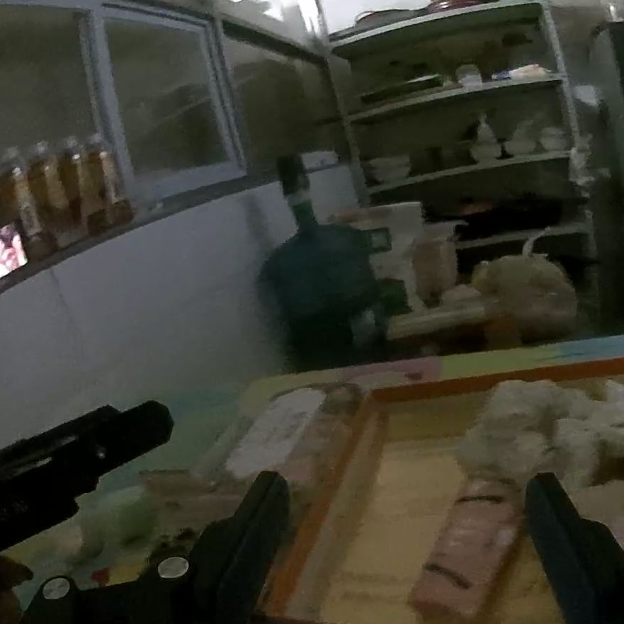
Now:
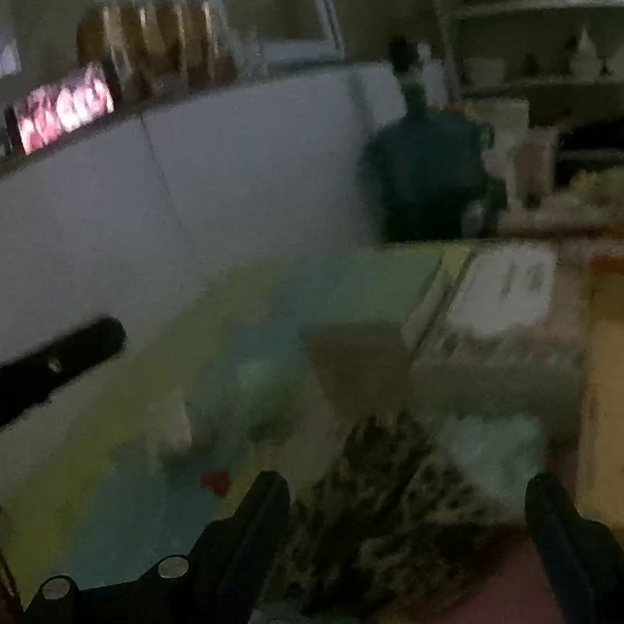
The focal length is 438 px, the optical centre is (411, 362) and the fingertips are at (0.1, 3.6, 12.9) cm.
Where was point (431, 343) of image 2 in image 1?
[210, 481]
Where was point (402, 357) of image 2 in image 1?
[198, 490]
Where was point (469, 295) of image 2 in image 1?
[247, 439]
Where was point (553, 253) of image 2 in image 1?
[323, 396]
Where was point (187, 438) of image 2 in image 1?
[80, 543]
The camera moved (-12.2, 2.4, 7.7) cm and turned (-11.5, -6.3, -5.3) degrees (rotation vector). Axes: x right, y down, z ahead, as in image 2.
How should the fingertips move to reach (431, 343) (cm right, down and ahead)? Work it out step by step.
Match in image 1: (210, 481)
Lens distortion: too large to triangulate
Depth by eye ≈ 21.7 cm
Right of the camera = (x - centre x) · depth / focal length = (431 - 411) · 21.7 / 438 = 1.0 cm
Down from the camera = (y - centre y) · depth / focal length = (343 - 362) · 21.7 / 438 = -0.9 cm
From the fingertips = (right, down, depth) - fingertips = (1.0, -0.9, 21.7) - (0.1, 3.6, 12.9) = (0.9, -4.5, 8.8) cm
Is that point where the fingertips would close? no
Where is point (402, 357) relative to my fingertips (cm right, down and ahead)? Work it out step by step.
Match in image 1: (198, 490)
Lens distortion: too large to triangulate
Depth by eye ≈ 22.8 cm
Right of the camera = (x - centre x) · depth / focal length = (402 - 411) · 22.8 / 438 = -0.5 cm
Down from the camera = (y - centre y) · depth / focal length = (357 - 362) · 22.8 / 438 = -0.3 cm
From the fingertips = (right, down, depth) - fingertips = (-0.5, -0.3, 22.8) - (0.1, 3.6, 12.9) = (-0.6, -3.9, 9.9) cm
Is that point where the fingertips would close? no
